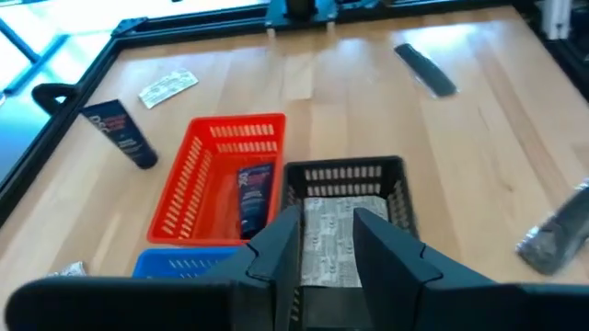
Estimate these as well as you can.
The spot at <307, 255> — depth?
Answer: 11.2 inches
Quick one: depth of the spot at <243, 222>?
Answer: 11.8 inches
Along the viewing direction, how far away is the spot at <256, 29>?
Answer: 21.6 inches
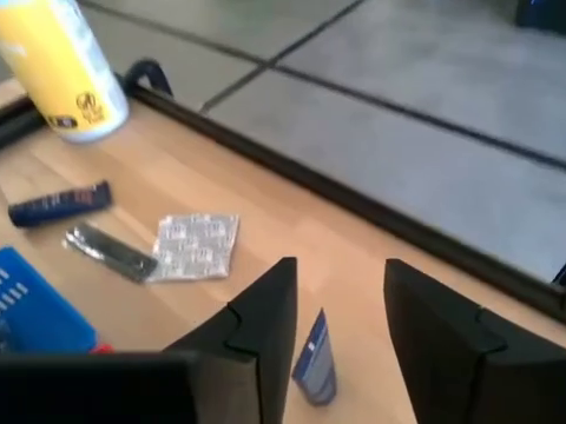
The dark navy sachet at <58, 203> — depth?
Answer: 17.9 inches
Quick one: depth of the spot at <296, 117>?
Answer: 74.9 inches
Along the viewing direction, how far away is the spot at <184, 50>?
Answer: 99.4 inches
